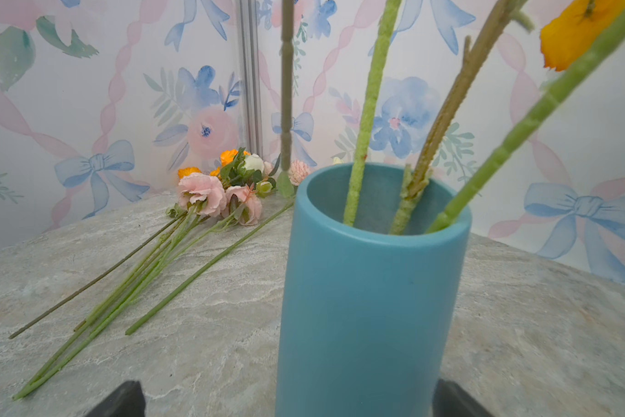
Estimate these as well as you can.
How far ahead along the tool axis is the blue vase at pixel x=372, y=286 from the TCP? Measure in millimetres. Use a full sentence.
The along-axis distance from the fingertips to the blue vase at pixel x=372, y=286 works out to 28 mm.
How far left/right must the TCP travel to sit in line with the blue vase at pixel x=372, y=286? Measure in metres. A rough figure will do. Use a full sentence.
Seen from the wrist camera, the blue vase at pixel x=372, y=286 is offset from the fingertips by 0.03 m to the right.
